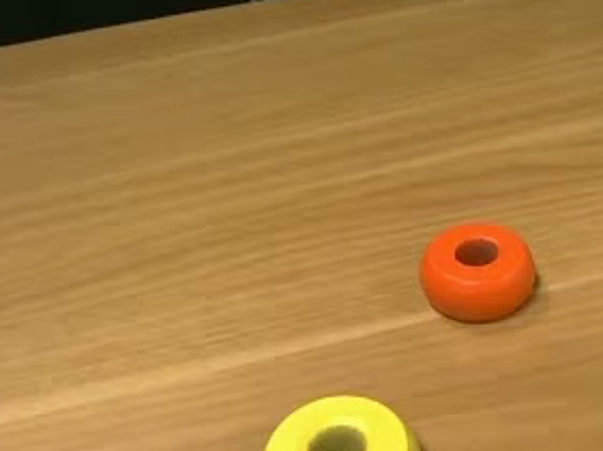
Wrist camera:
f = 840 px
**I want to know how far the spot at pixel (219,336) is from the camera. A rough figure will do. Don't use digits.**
Thirty-three centimetres.

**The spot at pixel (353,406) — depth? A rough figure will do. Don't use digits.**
Twenty-six centimetres.

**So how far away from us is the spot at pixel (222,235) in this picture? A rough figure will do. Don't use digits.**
Thirty-eight centimetres.

